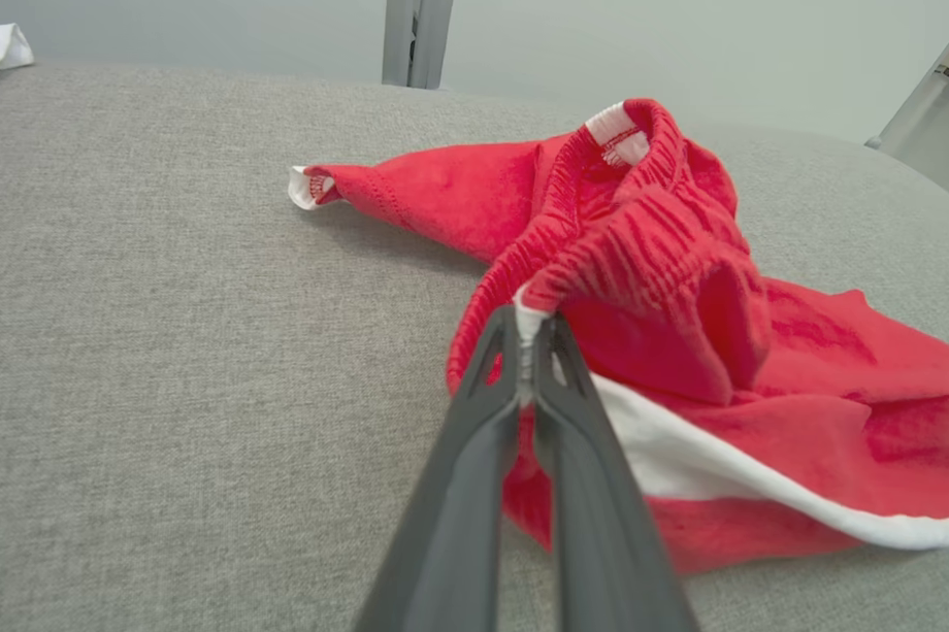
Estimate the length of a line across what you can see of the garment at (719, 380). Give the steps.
True size ≈ 24.4 cm
Endpoints: (436, 150), (925, 547)
Apparent size = √((925 - 436)² + (547 - 150)²) = 630 px
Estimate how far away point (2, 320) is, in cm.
15.9
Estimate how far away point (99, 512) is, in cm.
13.1
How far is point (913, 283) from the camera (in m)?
0.33
